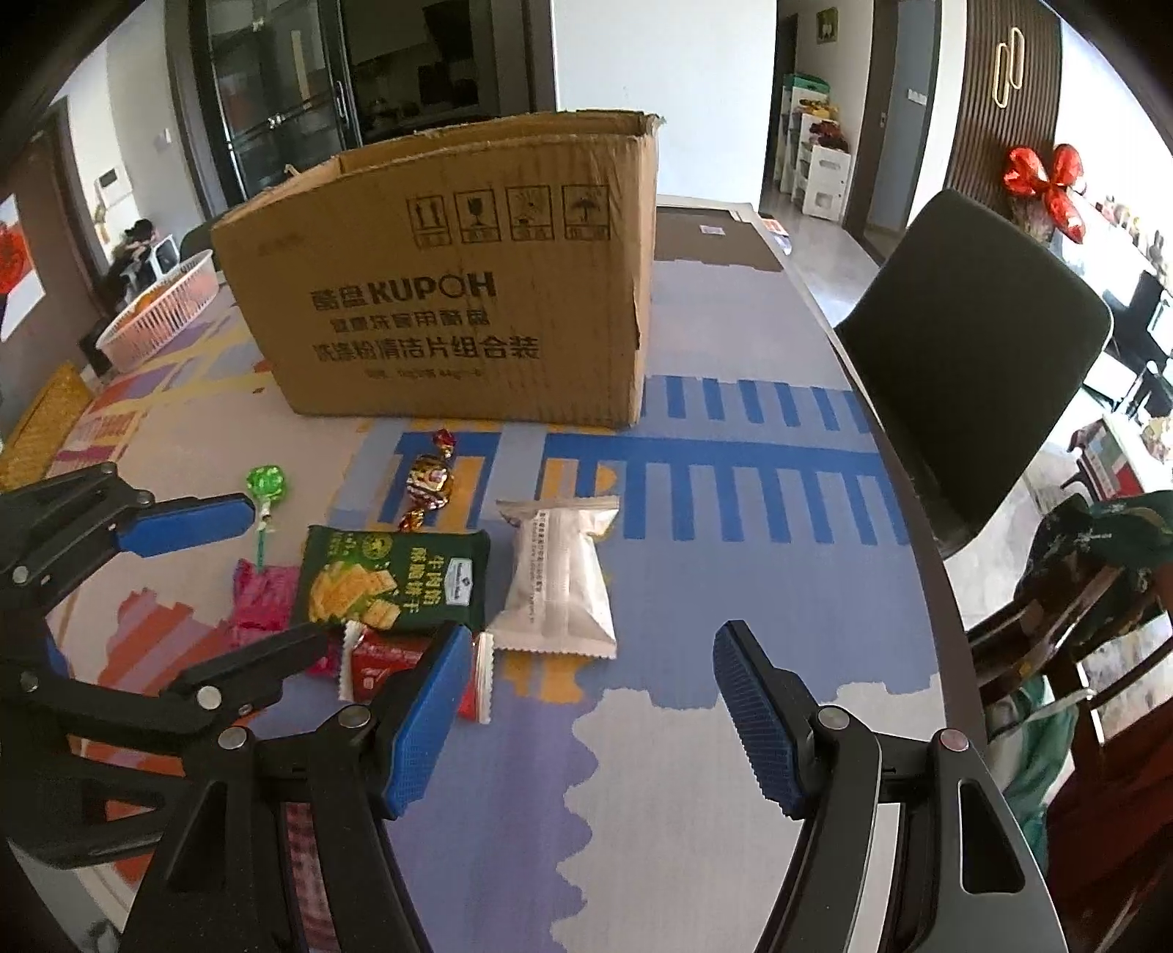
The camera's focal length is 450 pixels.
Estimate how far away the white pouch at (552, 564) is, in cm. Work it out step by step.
Real size ≈ 6.0 cm
Opposite edges: (551, 654), (554, 499)
Size in the image = √((554 - 551)² + (654 - 499)²) = 155 px
Distance from the camera = focal length · real size / size in the image = 450 · 6.0 / 155 = 17.4 cm
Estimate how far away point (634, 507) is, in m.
0.212
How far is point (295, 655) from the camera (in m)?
0.110
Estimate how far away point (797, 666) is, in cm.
16.3
